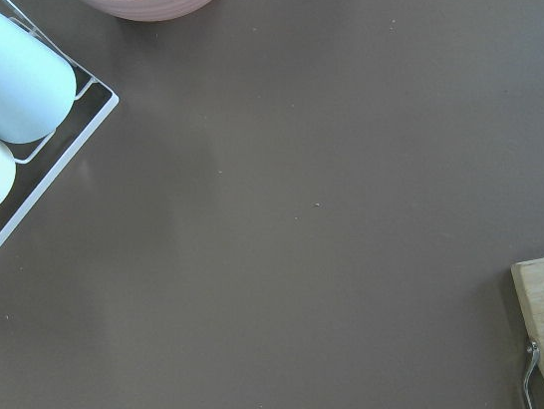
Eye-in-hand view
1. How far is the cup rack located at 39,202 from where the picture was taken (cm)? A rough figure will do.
41 cm.
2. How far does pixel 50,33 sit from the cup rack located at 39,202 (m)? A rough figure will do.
0.16 m.
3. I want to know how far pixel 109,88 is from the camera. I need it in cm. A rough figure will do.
41 cm.
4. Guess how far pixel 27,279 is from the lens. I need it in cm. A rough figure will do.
40 cm.
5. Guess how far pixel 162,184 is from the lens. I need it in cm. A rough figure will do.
41 cm.
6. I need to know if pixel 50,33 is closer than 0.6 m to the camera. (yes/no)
Yes.
